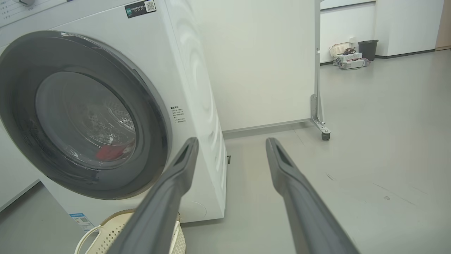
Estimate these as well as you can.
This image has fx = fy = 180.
[request] To pick up the dark bin, how wide is it across?
[reply] ~24 cm
[request] What's the distance from my viewpoint to the dark bin?
[reply] ~227 cm
